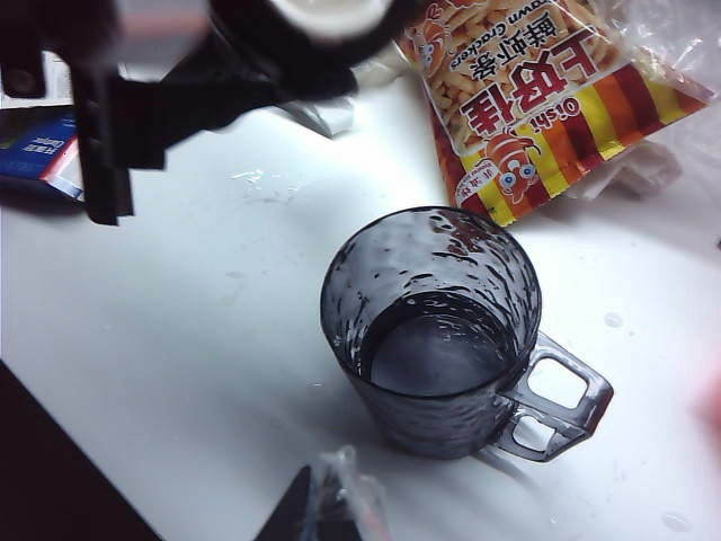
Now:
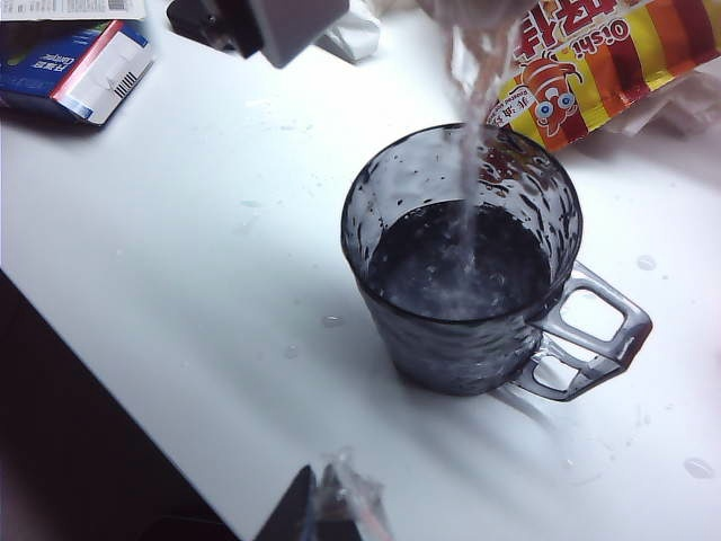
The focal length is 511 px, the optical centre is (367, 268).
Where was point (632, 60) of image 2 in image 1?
[585, 133]
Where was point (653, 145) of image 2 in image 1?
[612, 207]
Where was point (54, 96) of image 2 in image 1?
[45, 178]
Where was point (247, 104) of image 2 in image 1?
[231, 178]
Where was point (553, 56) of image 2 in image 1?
[513, 132]
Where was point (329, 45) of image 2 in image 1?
[308, 122]
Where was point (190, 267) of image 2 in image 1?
[178, 340]
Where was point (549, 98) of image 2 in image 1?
[511, 169]
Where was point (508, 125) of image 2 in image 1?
[476, 195]
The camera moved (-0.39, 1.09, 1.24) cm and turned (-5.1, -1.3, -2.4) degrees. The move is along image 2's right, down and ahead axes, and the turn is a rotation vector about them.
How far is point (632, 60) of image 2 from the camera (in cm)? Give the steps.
Match in image 1: (585, 133)
Lens distortion: small
With the camera's turn undone = (585, 133) rotated by (5.1, 1.3, 2.4) degrees = (612, 91)
Shift in y = 91 − 60 = 31 px
Pixels from centre = 91 − 268 = -177 px
Depth = (focal length × move down − pixels from centre × move ahead) ÷ shift = (511 × 1.09 − (-177) × 1.24) ÷ 31 = (556.99 − (-219.48)) ÷ 31 = 776.47 ÷ 31 = 25.0 cm
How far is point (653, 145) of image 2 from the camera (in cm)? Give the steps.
Match in image 1: (612, 207)
Lens distortion: small
With the camera's turn undone = (612, 207) rotated by (5.1, 1.3, 2.4) degrees = (633, 170)
Shift in y = 170 − 145 = 25 px
Pixels from centre = 170 − 268 = -98 px
Depth = (focal length × move down − pixels from centre × move ahead) ÷ shift = (511 × 1.09 − (-98) × 1.24) ÷ 25 = (556.99 − (-121.52)) ÷ 25 = 678.51 ÷ 25 = 27.1 cm
